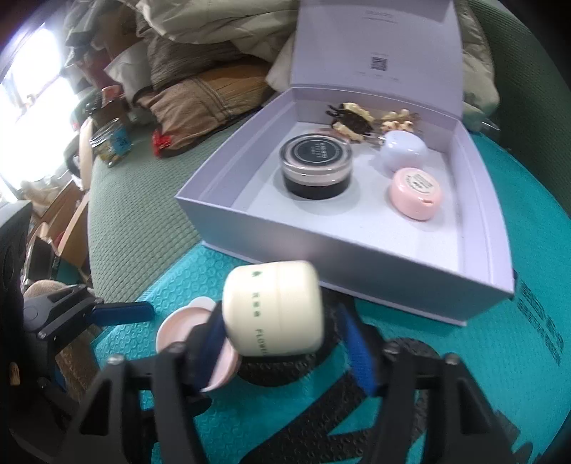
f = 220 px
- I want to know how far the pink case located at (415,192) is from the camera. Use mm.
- The camera is 147 mm from the pink case located at (415,192).
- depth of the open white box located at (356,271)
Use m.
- Looks like 0.113 m.
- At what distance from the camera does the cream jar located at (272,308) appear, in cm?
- Roughly 9.3 cm.
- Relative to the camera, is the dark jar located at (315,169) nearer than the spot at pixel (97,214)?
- yes
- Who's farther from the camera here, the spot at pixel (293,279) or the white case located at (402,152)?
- The white case located at (402,152) is further.
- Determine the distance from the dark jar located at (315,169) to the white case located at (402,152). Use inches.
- Somewhere around 3.4 in.
